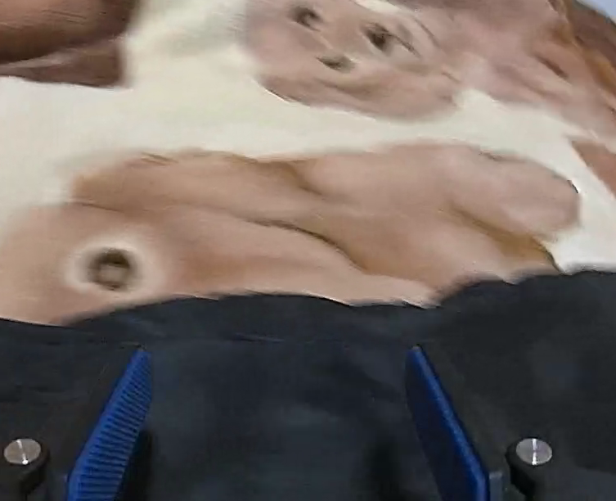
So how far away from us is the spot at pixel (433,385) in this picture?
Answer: about 9.9 cm
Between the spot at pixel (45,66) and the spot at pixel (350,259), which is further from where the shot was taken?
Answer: the spot at pixel (45,66)
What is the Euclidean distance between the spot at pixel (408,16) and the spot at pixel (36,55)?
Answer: about 41.6 cm
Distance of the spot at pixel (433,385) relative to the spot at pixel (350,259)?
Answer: about 20.6 cm
